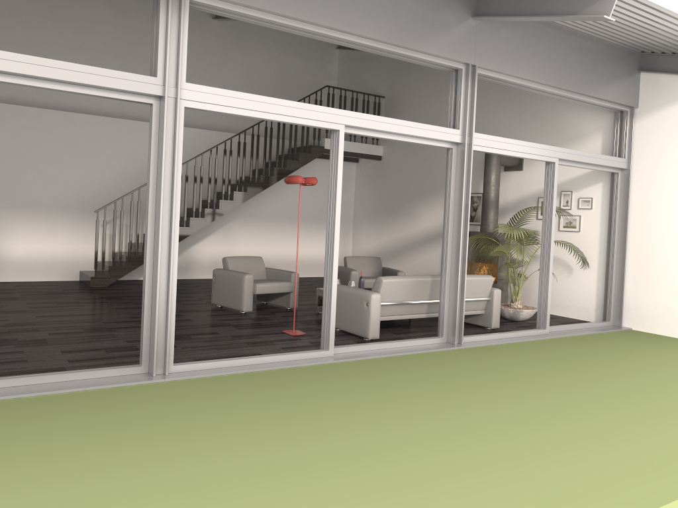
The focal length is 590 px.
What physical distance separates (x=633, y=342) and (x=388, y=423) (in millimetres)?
4609

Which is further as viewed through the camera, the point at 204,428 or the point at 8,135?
the point at 8,135

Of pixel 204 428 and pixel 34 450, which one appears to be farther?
pixel 204 428

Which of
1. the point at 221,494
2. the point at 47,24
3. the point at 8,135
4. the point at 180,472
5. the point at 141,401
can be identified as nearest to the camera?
the point at 221,494

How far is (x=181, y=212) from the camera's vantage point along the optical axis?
38.0 ft

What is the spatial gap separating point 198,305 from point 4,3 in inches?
275

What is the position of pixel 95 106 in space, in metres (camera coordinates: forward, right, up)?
(11.55, -4.80, 2.45)

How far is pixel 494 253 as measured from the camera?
27.1 ft

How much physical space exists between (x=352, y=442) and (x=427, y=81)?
9.50 meters

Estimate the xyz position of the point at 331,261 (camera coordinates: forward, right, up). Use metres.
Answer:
(5.57, -0.07, -0.29)

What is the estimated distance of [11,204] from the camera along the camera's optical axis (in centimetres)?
995

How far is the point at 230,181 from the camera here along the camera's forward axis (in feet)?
36.2

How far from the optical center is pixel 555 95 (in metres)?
7.41

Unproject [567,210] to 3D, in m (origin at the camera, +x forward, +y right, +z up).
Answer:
(8.31, 3.23, 0.29)

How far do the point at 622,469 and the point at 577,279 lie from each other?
594 centimetres

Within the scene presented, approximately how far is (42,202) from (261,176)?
3.87m

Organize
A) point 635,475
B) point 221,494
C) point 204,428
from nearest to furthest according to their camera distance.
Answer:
point 221,494, point 635,475, point 204,428

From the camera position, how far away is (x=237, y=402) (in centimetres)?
413

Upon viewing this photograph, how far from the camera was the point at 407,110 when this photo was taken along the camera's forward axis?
12.3 m

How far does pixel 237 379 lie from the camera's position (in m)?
4.71

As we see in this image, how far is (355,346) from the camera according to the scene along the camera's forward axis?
19.1 feet

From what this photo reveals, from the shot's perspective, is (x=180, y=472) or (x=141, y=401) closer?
(x=180, y=472)

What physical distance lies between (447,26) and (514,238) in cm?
327
